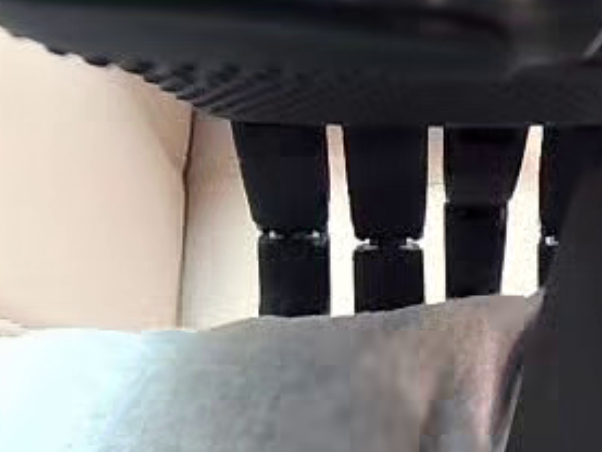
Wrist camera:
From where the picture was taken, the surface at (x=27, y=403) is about 11.2 cm away.
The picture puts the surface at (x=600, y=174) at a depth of 5.6 cm.
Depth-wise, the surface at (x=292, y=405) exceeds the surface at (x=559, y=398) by 3.6 cm.
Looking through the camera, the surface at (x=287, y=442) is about 8.9 cm away.
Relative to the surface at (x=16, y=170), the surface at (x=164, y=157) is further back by 12.5 cm.
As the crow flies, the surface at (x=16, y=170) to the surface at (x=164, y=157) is 13.7 cm.
